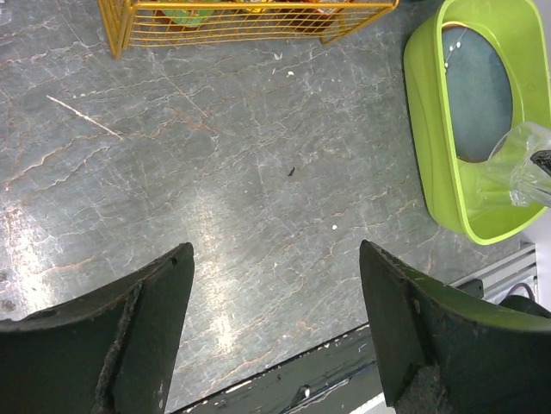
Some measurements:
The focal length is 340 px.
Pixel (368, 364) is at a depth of 19 inches.
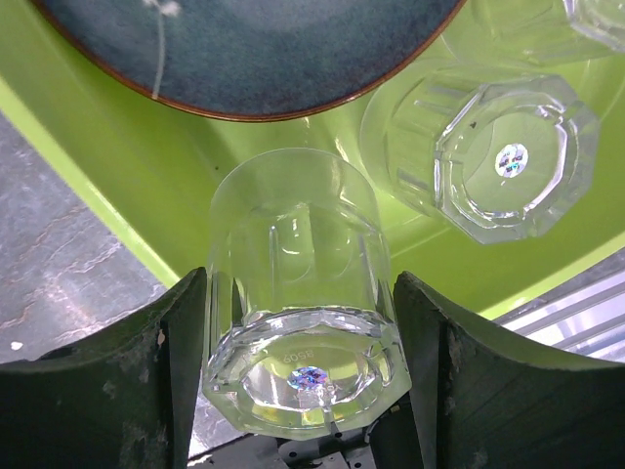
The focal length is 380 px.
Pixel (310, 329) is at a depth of 4 inches.
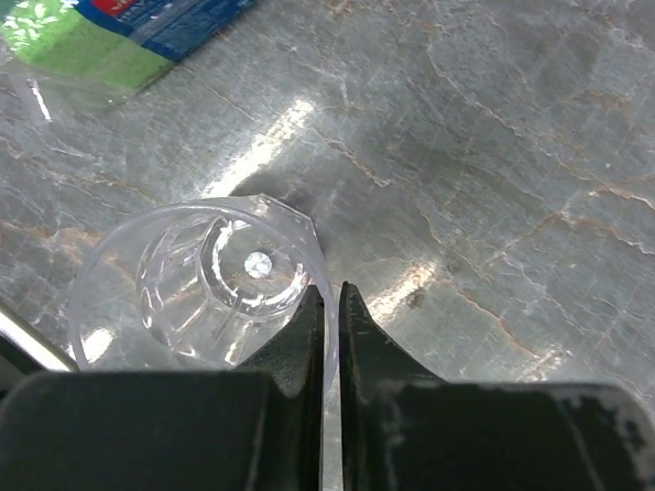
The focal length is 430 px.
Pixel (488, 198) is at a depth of 8 inches.
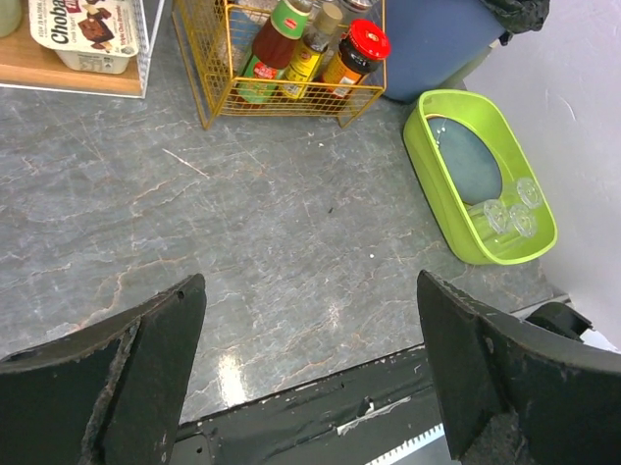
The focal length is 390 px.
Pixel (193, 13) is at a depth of 23 inches.
